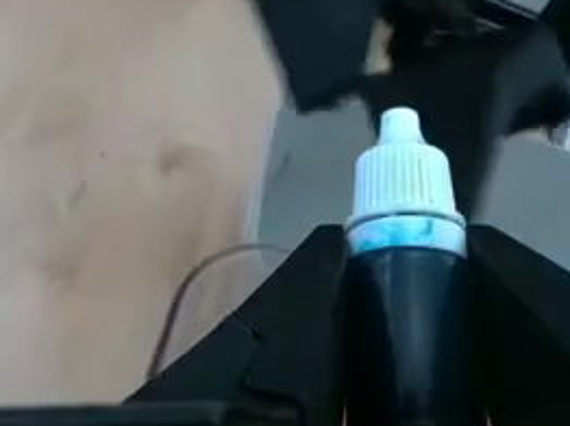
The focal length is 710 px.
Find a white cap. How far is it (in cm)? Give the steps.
Location: (401, 170)
Endpoints: (358, 168), (450, 166)
Span in pixels = sqrt((450 - 358)^2 + (168 - 166)^2) = 92 px
Actual span: about 1.4 cm
Depth = focal length * actual span / span in pixels = 710 * 1.4 / 92 = 10.8 cm
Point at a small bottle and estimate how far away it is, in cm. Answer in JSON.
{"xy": [414, 401], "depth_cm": 8.7}
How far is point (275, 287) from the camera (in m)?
0.083
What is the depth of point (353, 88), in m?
0.132
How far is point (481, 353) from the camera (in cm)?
9.3
